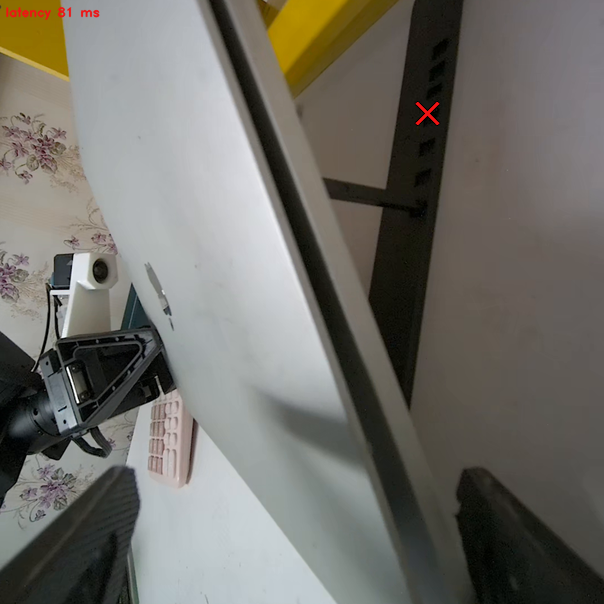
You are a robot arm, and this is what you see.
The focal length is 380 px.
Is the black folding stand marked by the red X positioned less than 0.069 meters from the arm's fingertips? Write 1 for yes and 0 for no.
0
